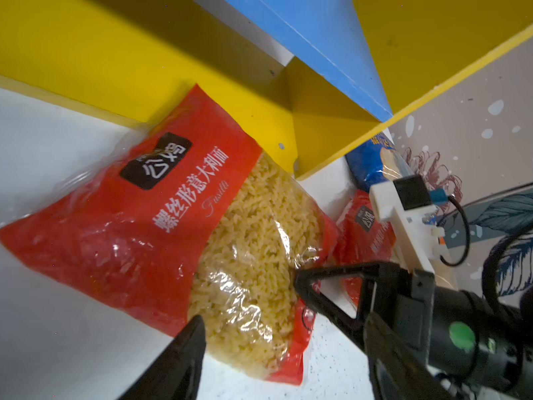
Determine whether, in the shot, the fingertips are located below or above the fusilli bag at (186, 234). below
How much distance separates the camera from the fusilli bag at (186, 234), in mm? 156 mm
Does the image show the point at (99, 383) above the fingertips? no
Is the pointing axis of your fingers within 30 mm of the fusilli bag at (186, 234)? no
